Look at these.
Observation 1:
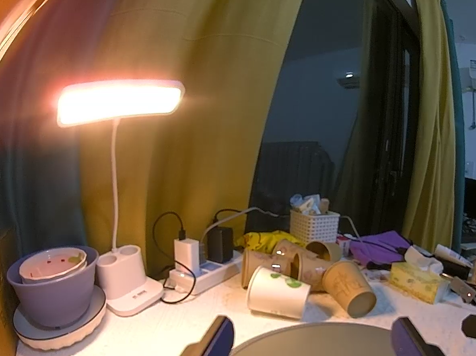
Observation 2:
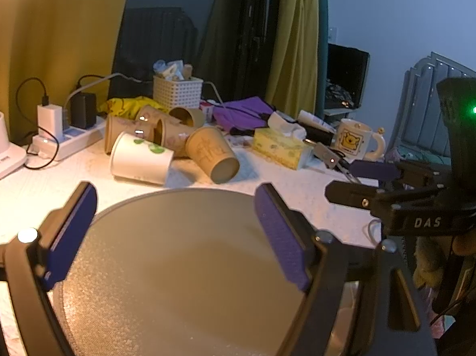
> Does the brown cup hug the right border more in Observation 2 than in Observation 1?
No
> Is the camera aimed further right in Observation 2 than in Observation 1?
Yes
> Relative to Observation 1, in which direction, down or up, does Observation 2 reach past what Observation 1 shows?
Down
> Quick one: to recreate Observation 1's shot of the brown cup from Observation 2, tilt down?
No
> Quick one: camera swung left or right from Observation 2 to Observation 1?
Left
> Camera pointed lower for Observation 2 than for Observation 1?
Yes
